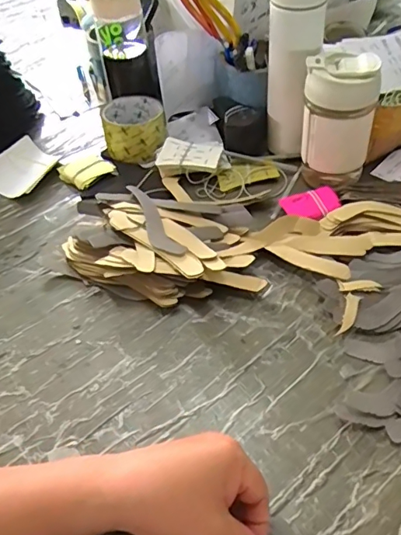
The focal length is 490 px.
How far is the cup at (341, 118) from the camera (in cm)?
58.1
